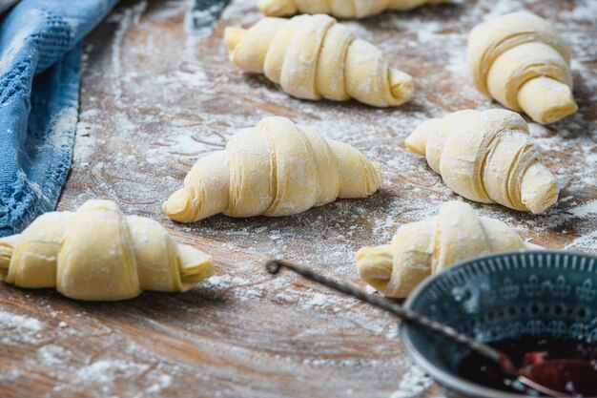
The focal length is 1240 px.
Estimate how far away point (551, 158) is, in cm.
69.7
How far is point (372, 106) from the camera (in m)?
0.750
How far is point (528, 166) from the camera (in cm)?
64.0
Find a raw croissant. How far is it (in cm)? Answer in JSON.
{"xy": [273, 174], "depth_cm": 62.9}
